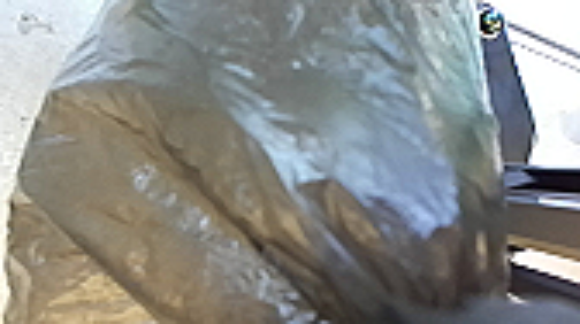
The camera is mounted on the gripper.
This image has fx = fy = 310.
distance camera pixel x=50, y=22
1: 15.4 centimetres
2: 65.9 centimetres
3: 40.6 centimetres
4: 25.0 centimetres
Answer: 2
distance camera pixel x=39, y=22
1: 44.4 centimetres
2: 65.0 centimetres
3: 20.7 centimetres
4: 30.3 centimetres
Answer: 2
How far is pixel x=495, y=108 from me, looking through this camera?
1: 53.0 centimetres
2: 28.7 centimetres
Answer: 1
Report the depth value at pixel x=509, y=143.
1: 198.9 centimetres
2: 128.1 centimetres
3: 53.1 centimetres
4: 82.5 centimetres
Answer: 3
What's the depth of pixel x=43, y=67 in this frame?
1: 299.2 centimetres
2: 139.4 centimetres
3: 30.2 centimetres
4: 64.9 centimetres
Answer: 4
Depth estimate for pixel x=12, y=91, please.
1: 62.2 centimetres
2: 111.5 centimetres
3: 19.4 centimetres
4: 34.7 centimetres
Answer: 1
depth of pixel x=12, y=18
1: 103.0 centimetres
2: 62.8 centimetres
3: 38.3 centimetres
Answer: 2
